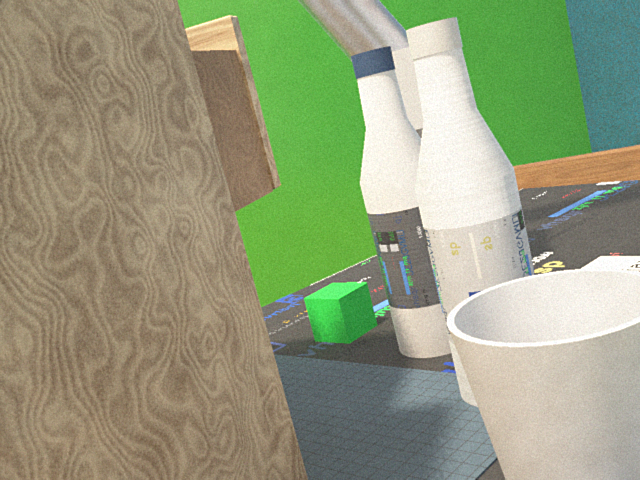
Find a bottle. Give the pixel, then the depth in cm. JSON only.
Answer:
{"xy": [463, 182], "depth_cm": 41.3}

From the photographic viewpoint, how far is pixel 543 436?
28.4cm

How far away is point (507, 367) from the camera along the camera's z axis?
0.919 feet

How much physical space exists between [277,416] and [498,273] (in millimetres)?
152

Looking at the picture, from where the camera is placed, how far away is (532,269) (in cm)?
43.9

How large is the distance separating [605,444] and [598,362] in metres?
0.036

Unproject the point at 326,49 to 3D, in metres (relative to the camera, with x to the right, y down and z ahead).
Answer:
(0.033, -0.964, 3.681)

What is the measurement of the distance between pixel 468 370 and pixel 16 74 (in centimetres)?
20.5

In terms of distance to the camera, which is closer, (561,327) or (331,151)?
(561,327)

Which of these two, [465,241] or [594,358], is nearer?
[594,358]

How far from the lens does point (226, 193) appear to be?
36.3 centimetres

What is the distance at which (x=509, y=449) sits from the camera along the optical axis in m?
0.301

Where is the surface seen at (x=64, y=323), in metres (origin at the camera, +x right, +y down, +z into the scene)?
(-0.083, 0.027, 0.236)

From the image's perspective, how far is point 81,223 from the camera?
9.94 inches

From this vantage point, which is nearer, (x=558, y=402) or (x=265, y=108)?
(x=558, y=402)

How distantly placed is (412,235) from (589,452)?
0.267 m

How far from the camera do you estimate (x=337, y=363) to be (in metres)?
0.582

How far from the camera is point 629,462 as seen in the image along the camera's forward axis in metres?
0.283
